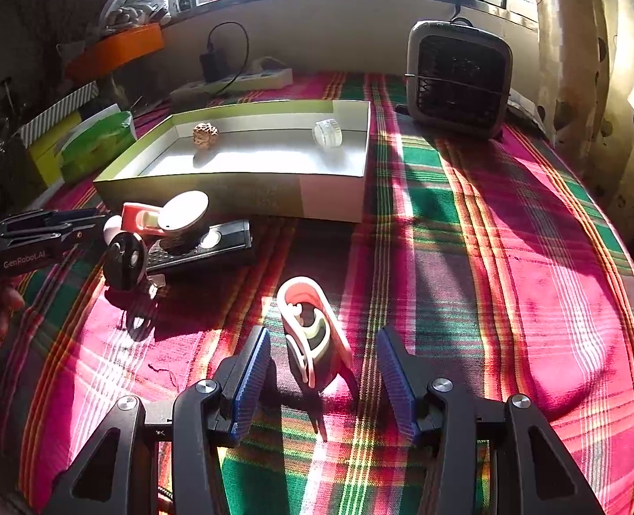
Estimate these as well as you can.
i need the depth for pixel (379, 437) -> About 9.6 cm
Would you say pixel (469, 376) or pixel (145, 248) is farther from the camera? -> Pixel (145, 248)
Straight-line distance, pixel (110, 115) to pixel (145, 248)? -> About 32.2 cm
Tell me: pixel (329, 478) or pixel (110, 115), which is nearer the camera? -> Pixel (329, 478)
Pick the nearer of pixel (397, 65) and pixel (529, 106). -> Pixel (529, 106)
